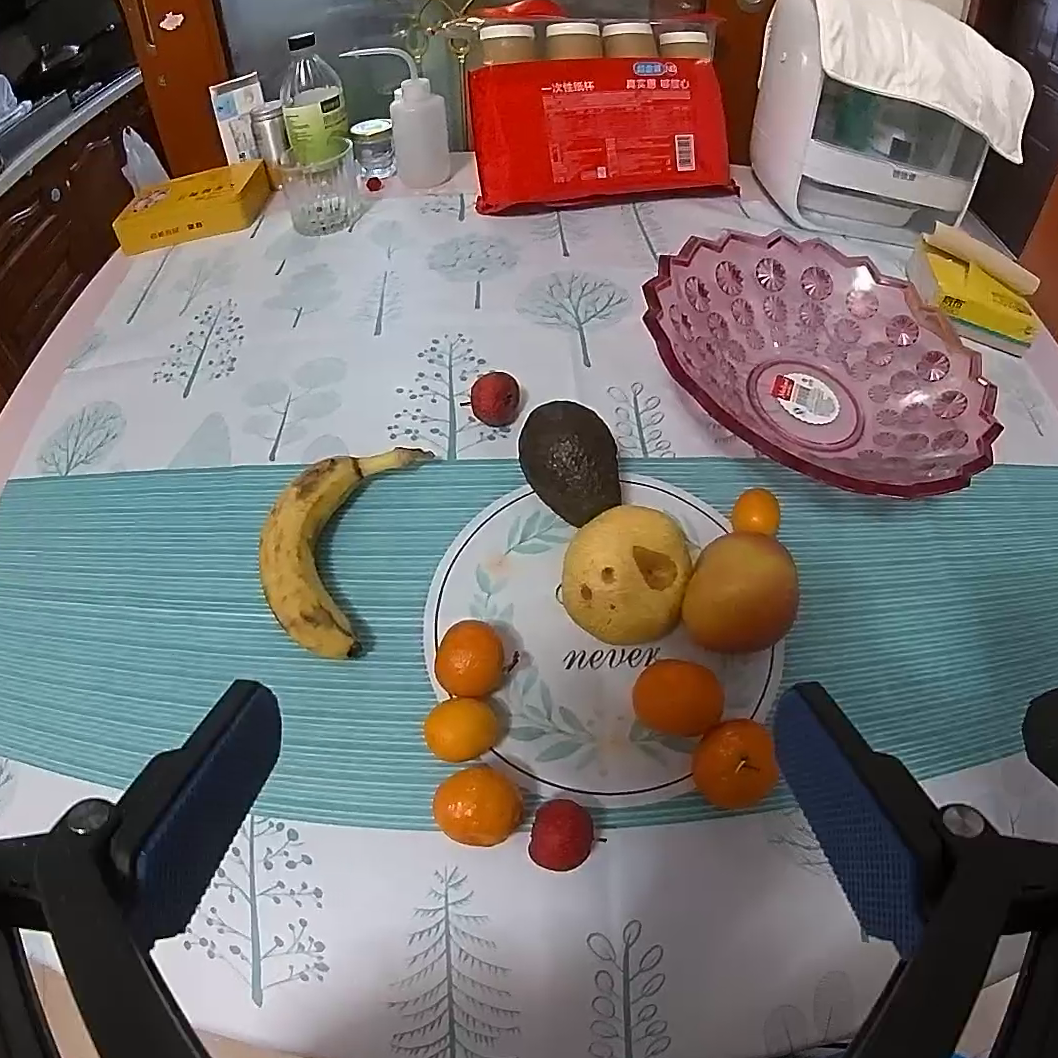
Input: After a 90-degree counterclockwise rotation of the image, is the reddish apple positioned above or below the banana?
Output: Above
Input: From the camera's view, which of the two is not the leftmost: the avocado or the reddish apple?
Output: The reddish apple
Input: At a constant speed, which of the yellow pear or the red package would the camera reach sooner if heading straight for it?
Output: The yellow pear
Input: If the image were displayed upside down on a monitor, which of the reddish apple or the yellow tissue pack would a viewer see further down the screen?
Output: The yellow tissue pack
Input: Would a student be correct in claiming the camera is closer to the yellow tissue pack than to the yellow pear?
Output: No
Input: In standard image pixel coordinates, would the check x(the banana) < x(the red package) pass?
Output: Yes
